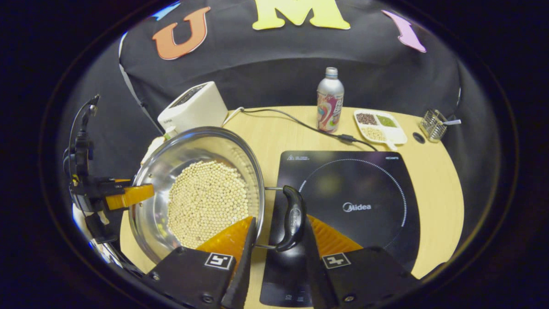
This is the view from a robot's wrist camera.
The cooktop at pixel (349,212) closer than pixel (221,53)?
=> yes
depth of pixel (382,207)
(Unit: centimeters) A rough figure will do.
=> approximately 18 cm
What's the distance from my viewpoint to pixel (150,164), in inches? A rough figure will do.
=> approximately 8 in
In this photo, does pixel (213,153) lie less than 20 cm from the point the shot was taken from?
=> no
